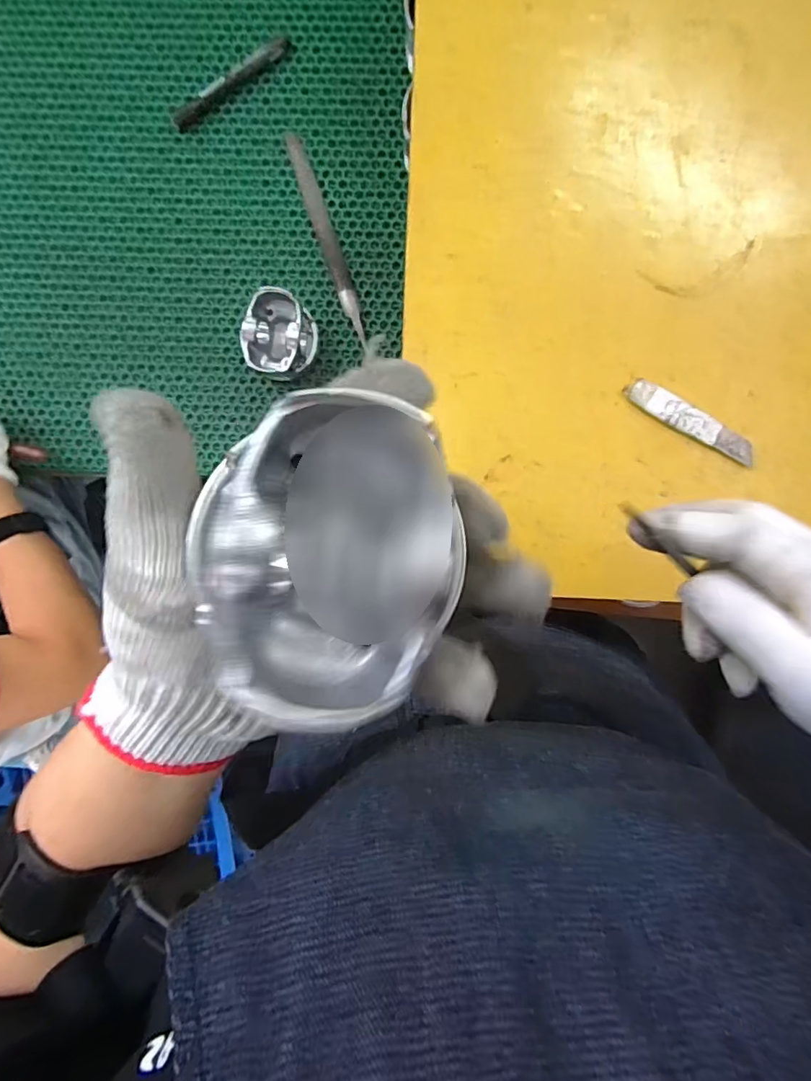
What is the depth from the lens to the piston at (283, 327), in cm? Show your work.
Opposite edges: (279, 287), (279, 380)
True span across the view ≈ 9.9 cm
Apparent span = 380 - 287 = 93 px
Focal length ≈ 540 px
Depth = focal length × true span / apparent span = 540 × 9.9 / 93 = 57.5 cm
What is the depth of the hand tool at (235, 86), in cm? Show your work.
Opposite edges: (174, 125), (289, 39)
True span across the view ≈ 14.9 cm
Apparent span = √((289 - 174)² + (125 - 39)²) = 144 px
Depth = focal length × true span / apparent span = 540 × 14.9 / 144 = 55.9 cm
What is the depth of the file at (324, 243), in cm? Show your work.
Opposite edges: (288, 132), (368, 354)
True span across the view ≈ 25.3 cm
Apparent span = √((368 - 288)² + (354 - 132)²) = 236 px
Depth = focal length × true span / apparent span = 540 × 25.3 / 236 = 57.9 cm
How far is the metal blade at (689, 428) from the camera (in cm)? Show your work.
Opposite edges: (628, 385), (754, 462)
True span across the view ≈ 11.7 cm
Apparent span = √((754 - 628)² + (462 - 385)²) = 148 px
Depth = focal length × true span / apparent span = 540 × 11.7 / 148 = 42.7 cm
